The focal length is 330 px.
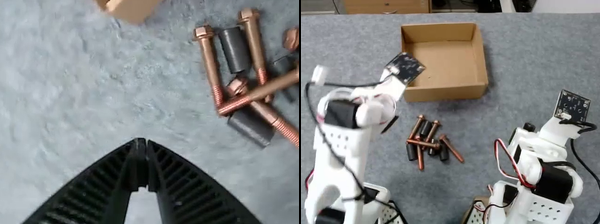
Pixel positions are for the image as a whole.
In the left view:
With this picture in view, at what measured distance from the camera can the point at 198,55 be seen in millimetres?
268

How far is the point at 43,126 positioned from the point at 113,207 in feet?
0.78

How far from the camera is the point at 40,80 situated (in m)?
0.31

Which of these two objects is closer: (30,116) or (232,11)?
(232,11)

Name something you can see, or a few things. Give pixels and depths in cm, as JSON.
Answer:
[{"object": "bolts", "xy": [210, 68], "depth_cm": 26.2}]

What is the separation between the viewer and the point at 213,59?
26.1 cm

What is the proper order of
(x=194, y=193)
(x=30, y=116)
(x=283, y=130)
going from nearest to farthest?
(x=194, y=193) < (x=283, y=130) < (x=30, y=116)

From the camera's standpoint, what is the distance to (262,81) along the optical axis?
252mm

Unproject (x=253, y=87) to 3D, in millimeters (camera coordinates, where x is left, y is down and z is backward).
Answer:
(-83, -19, -260)

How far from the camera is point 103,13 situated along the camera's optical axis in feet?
0.93

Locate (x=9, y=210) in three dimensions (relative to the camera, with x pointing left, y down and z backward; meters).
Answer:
(0.139, 0.097, -0.340)

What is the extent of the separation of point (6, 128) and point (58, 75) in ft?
0.26

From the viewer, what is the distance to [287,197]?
0.27 meters

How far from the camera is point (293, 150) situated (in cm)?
25.9

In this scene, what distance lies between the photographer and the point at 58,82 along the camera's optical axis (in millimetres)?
304

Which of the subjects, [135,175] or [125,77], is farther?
[125,77]

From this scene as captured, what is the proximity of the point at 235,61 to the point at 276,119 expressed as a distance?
5.5cm
